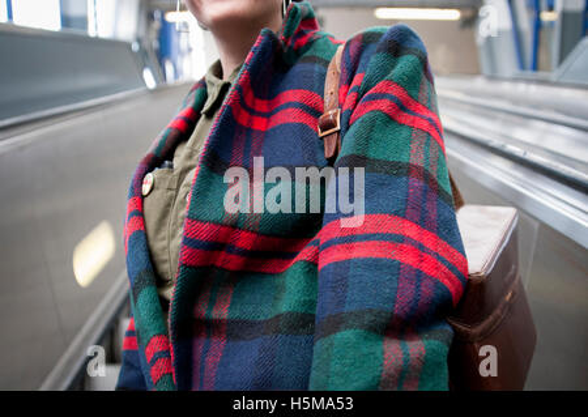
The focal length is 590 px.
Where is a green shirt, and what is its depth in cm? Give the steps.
Pixel: (178, 186)
Opposite edges: (160, 293), (217, 60)
Apparent span = √((217 − 160)² + (293 − 60)²) = 240 px
True span ≈ 30.5 cm
Distance = focal length × true span ÷ apparent span = 590 × 30.5 ÷ 240 = 75.0 cm
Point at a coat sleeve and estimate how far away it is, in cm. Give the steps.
Pixel: (391, 229)
Opposite edges: (383, 388), (393, 28)
Apparent span = √((393 − 383)² + (388 − 28)²) = 360 px
True span ≈ 35.2 cm
Distance = focal length × true span ÷ apparent span = 590 × 35.2 ÷ 360 = 57.7 cm
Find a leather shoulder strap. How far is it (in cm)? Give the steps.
Pixel: (335, 120)
Opposite edges: (324, 98), (456, 209)
Apparent span = √((456 − 324)² + (209 − 98)²) = 172 px
True span ≈ 18.8 cm
Distance = focal length × true span ÷ apparent span = 590 × 18.8 ÷ 172 = 64.5 cm
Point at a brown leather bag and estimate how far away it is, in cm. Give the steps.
Pixel: (486, 286)
Opposite edges: (337, 49), (525, 378)
Apparent span = √((525 − 337)² + (378 − 49)²) = 379 px
True span ≈ 41.7 cm
Distance = focal length × true span ÷ apparent span = 590 × 41.7 ÷ 379 = 64.9 cm
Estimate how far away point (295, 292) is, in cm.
60.7
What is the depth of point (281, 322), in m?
0.606
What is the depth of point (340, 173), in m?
0.595
